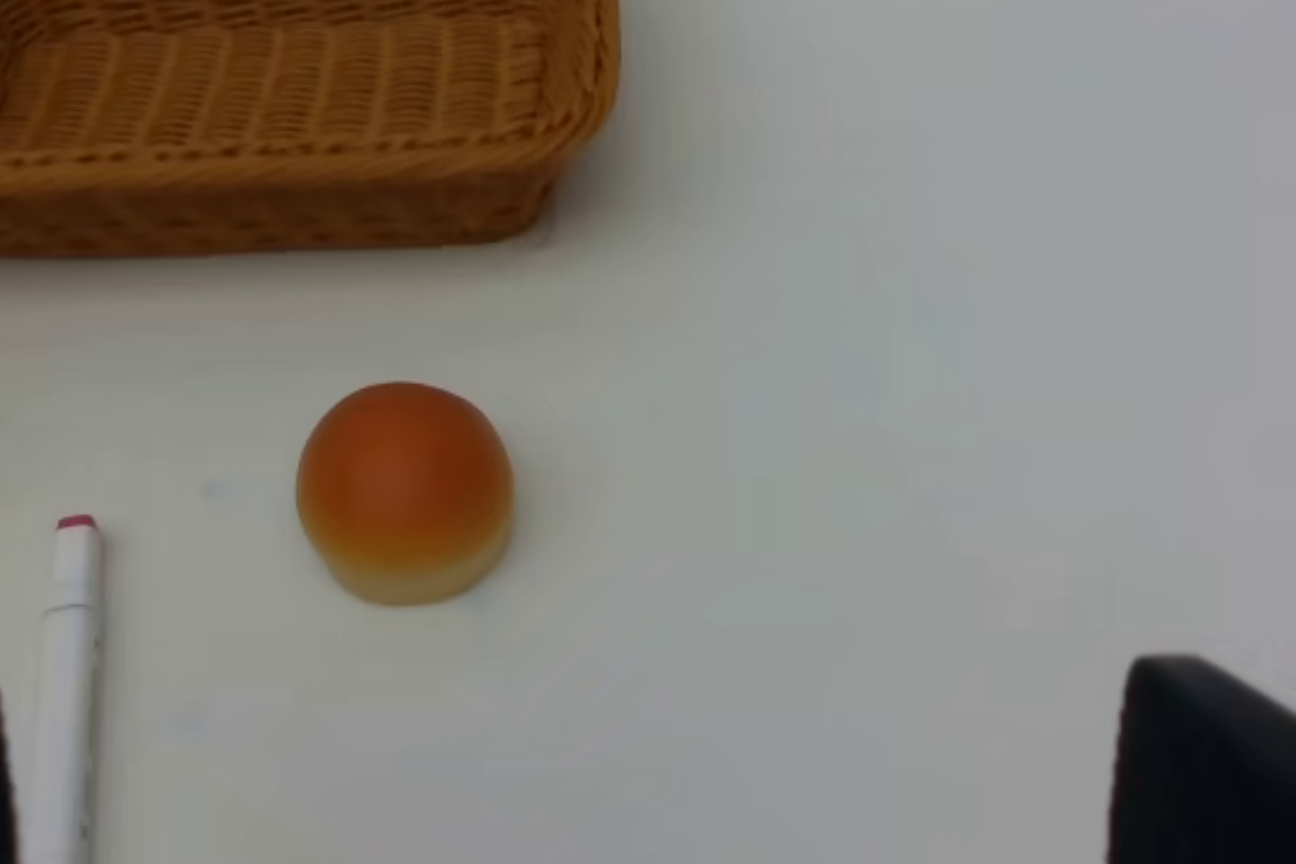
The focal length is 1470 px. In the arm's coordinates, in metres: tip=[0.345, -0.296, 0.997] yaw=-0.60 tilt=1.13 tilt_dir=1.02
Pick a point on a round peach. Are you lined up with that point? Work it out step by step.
Round peach: pixel (404, 493)
Going straight down, the gripper lands: below the picture
Error right in the picture ≈ -0.047 m
Error up in the picture ≈ 0.188 m
Picture right, in the arm's axes = (cos(yaw), sin(yaw)) = (cos(-0.60), sin(-0.60)) = (0.825, -0.565)
Picture up, in the arm's axes = (-sin(yaw), cos(yaw)) = (0.565, 0.825)
Move = error right × picture right + error up × picture up = -0.047 × (0.825, -0.565) + 0.188 × (0.565, 0.825) = (0.067, 0.182) m
Goal = tip + move = (0.345, -0.296) + (0.067, 0.182) = (0.412, -0.114) m
Length of the move = √(0.067² + 0.182²) = 0.194 m
Lined up (within 0.02 m)? 0.194 ≥ 0.02, so no
